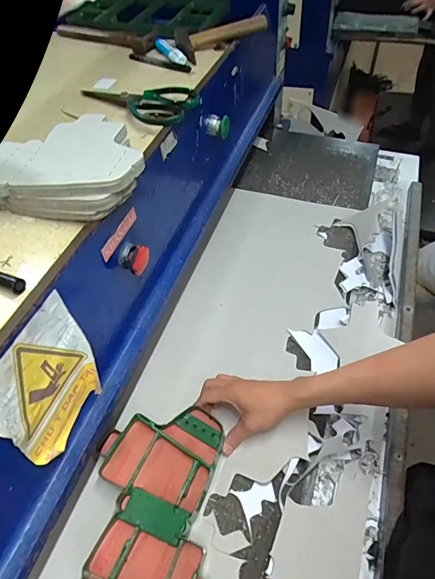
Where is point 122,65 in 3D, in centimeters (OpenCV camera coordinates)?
(-16.8, -39.6, 68.8)

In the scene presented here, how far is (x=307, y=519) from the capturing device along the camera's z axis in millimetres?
517

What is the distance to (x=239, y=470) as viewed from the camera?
1.820 ft

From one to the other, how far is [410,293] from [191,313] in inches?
16.44

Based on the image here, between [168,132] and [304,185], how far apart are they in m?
0.507

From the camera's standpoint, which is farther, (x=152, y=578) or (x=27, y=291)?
(x=152, y=578)

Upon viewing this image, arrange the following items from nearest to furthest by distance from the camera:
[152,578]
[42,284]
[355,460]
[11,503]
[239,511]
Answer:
[42,284]
[11,503]
[152,578]
[239,511]
[355,460]

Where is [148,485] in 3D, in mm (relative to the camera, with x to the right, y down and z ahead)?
(-93, 266, 529)

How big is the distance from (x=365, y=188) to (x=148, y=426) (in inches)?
29.20

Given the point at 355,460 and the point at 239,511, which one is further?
the point at 355,460

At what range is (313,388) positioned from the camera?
524 mm

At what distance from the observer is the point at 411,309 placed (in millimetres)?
709

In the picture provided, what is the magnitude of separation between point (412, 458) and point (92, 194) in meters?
0.559

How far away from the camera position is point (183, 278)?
2.077 ft

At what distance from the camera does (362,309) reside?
0.713 m

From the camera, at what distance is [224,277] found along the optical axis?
0.803 metres

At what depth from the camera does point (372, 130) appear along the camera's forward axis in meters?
2.570

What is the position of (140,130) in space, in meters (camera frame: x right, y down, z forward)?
(-0.107, -0.222, 0.544)

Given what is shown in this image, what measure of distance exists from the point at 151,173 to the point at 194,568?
48.6cm

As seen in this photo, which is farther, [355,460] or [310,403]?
[355,460]

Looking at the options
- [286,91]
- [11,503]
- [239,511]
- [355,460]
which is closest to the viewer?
[11,503]

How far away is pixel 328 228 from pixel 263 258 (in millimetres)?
161

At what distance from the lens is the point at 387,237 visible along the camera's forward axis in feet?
2.841
